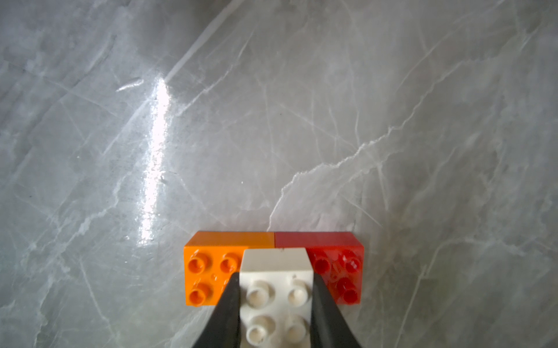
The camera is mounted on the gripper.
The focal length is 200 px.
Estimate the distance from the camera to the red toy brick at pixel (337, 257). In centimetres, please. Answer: 10.5 centimeters
